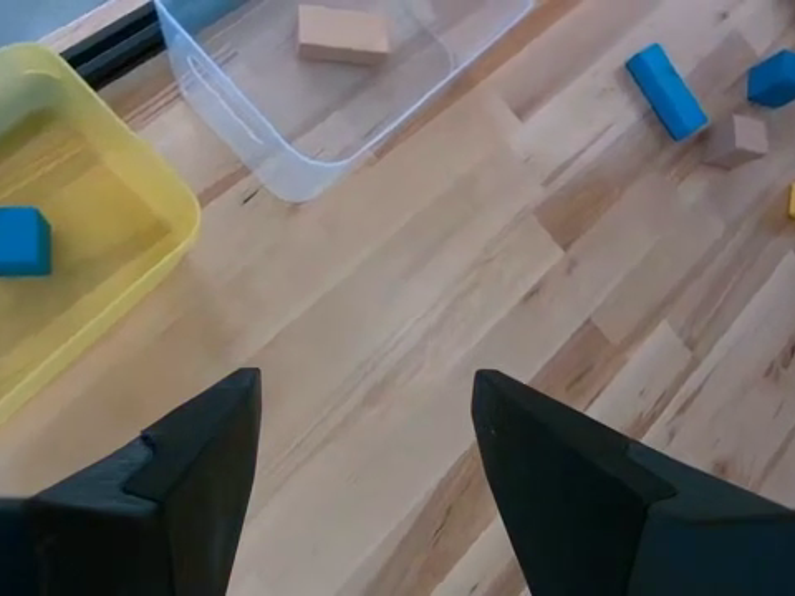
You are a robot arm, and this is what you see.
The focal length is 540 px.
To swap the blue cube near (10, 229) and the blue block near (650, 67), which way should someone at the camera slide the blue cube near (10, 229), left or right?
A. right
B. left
A. right
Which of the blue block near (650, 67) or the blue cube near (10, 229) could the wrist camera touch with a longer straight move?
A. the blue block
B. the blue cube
A. the blue block
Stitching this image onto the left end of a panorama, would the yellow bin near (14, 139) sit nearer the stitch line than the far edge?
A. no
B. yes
A. no
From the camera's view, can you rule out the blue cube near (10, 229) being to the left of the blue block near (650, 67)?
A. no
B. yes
A. no
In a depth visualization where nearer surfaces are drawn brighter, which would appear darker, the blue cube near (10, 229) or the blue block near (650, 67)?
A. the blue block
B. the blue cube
A. the blue block
